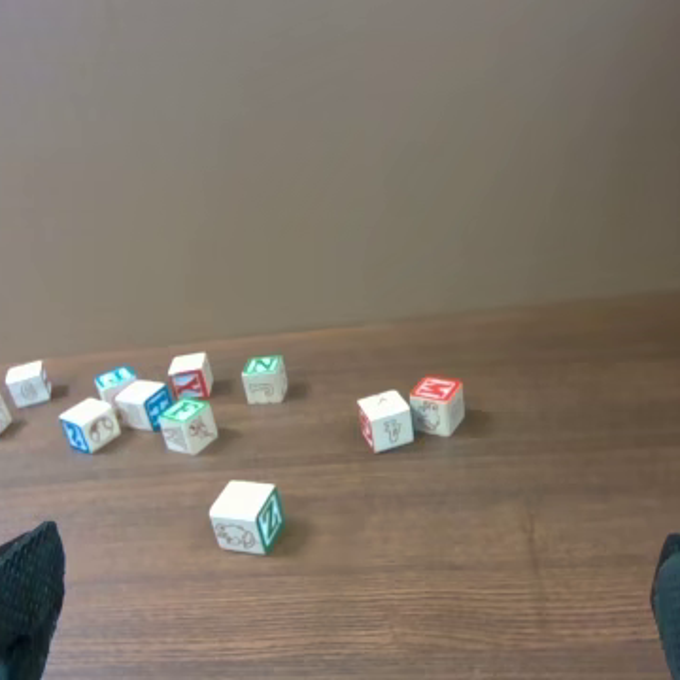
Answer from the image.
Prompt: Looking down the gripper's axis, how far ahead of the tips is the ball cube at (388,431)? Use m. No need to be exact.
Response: 0.29

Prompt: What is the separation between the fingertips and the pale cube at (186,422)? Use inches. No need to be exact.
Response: 15

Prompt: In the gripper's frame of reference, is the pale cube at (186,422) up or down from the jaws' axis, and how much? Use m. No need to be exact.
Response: down 0.17

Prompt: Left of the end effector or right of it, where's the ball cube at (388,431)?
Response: right

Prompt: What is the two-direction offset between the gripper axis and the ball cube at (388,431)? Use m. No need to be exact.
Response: right 0.02 and down 0.17

